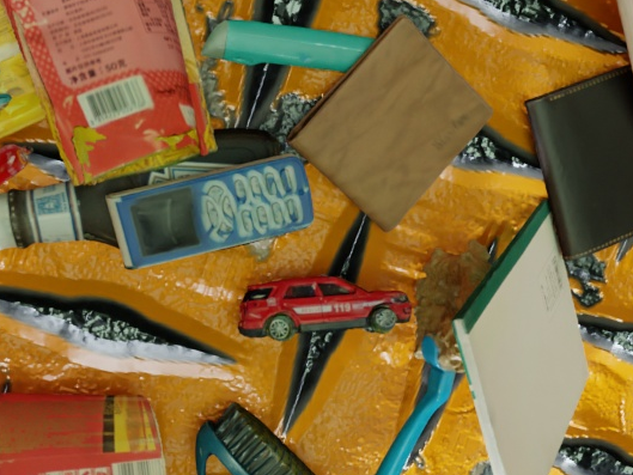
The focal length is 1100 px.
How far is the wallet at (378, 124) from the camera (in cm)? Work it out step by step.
Opposite edges: (449, 62), (335, 186)
Physical size ≈ 11.4 cm
Size in the image = √((449 - 335)² + (186 - 62)²) = 168 px
Depth = focal length · physical size / size in the image = 1100 · 11.4 / 168 = 74.6 cm
